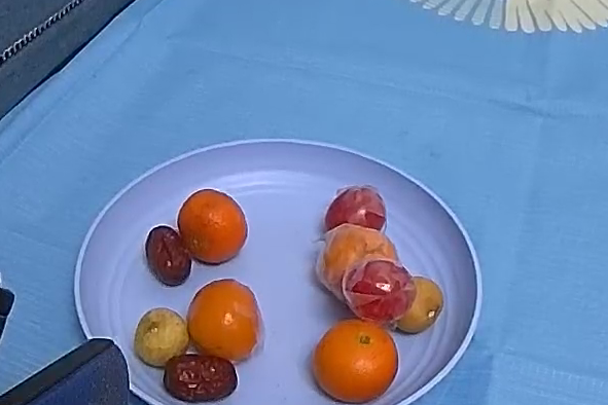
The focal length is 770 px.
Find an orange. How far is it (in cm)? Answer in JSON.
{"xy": [353, 360], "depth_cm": 32.5}
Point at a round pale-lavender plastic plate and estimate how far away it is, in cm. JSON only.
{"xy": [284, 183], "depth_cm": 43.9}
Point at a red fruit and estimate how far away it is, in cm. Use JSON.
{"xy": [376, 290], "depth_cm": 33.6}
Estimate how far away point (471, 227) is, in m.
0.436
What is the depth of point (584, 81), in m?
0.559
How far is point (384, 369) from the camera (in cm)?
32.6
